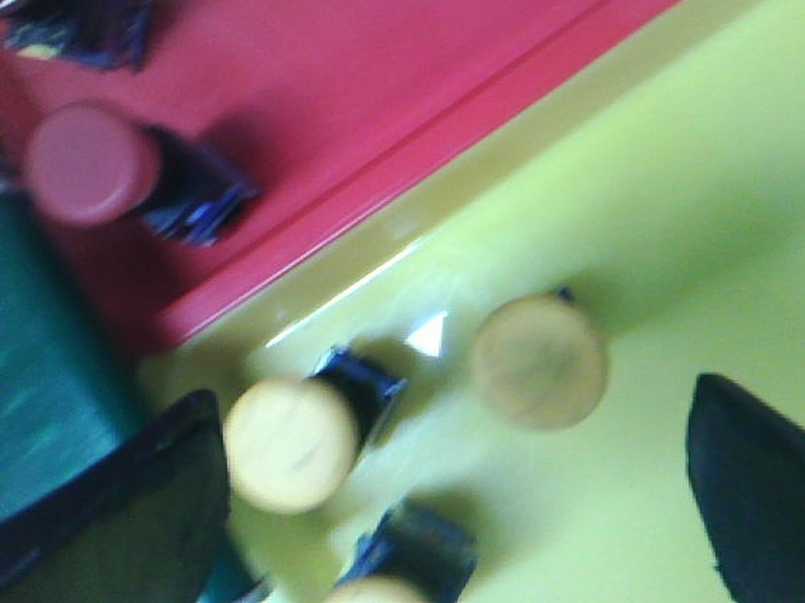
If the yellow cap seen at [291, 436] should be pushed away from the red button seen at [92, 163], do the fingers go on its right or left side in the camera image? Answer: left
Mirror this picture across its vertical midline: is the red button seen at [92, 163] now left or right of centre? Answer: right
